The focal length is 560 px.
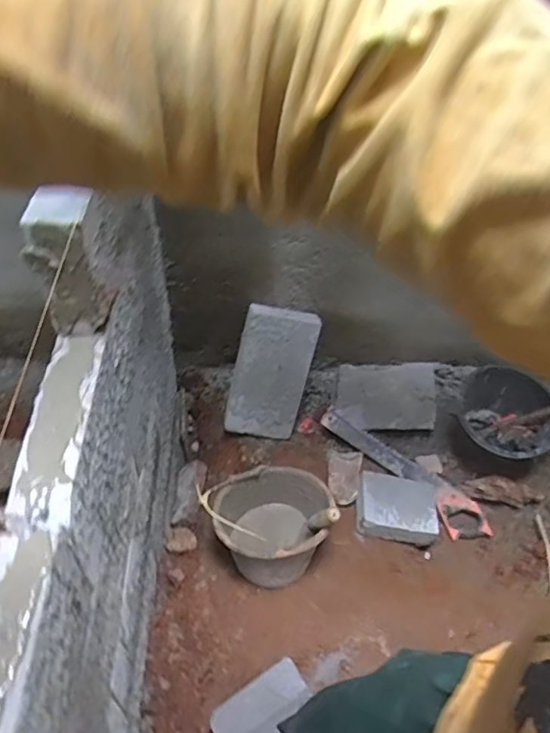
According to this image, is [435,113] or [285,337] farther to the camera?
[285,337]

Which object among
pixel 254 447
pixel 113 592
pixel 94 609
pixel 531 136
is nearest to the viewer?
pixel 531 136

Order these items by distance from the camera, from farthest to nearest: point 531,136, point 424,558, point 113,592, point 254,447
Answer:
point 254,447, point 424,558, point 113,592, point 531,136

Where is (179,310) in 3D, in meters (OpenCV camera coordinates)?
(-0.267, -0.155, 1.564)

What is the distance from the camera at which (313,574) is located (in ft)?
4.496

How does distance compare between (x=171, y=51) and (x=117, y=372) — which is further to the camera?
(x=117, y=372)

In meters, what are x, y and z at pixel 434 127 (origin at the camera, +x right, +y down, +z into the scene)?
(0.048, -0.072, 0.169)

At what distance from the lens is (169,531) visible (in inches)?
56.90

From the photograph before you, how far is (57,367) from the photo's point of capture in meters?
0.799

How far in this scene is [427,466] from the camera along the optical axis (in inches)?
63.82

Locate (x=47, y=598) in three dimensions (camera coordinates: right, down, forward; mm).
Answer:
(-237, 242, 585)

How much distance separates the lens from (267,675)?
1141mm

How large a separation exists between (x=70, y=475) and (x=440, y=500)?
1115mm

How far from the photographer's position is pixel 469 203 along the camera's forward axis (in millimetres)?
167

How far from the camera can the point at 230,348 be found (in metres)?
1.663

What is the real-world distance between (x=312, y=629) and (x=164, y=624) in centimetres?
33.8

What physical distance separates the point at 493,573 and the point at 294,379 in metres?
0.728

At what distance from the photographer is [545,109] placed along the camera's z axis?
0.162 metres

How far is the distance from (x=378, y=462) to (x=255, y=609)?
1.734 feet

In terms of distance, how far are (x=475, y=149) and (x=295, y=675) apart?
3.910 ft

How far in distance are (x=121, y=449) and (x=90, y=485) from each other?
19.8cm

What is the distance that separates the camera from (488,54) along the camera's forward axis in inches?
6.76

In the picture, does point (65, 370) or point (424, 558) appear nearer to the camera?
point (65, 370)
